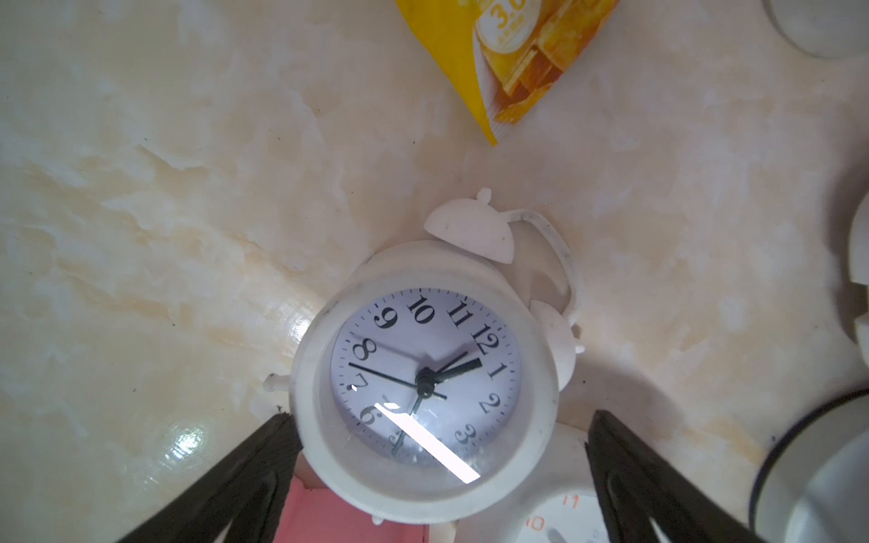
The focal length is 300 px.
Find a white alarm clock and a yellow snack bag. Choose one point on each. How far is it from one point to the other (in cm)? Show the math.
White alarm clock: at (430, 376), depth ≈ 10.1 cm
Yellow snack bag: at (502, 46), depth ≈ 9.2 cm
Offset in the image plane ≈ 9.9 cm
Depth offset = 10.1 - 9.2 = 0.9 cm
Total distance = √(offset in the image plane² + depth offset²) = √(9.9² + 0.9²) = 9.9 cm
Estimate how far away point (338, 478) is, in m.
0.097
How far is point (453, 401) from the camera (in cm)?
10.3
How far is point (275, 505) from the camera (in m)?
0.090
